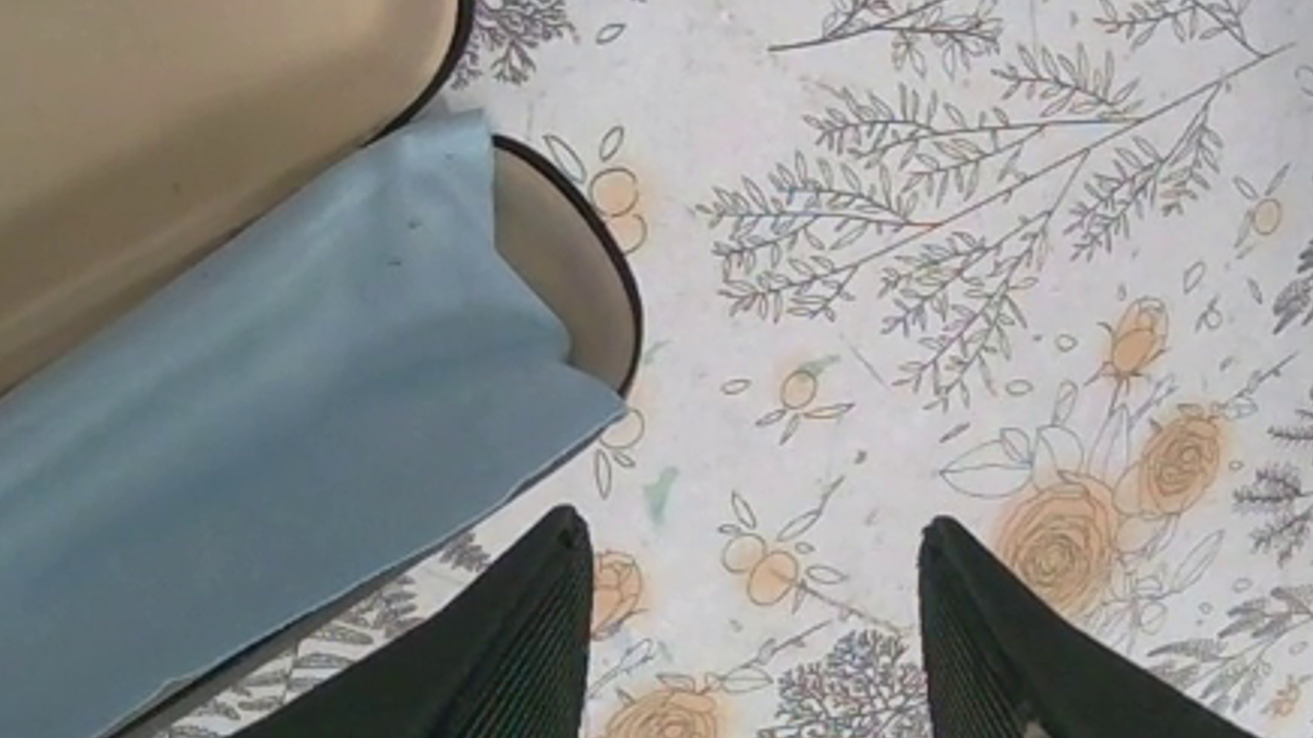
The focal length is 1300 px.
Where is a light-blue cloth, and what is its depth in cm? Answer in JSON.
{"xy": [323, 402], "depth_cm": 20.4}
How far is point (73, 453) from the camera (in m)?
0.190
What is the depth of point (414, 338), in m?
0.206
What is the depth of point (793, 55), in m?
0.248
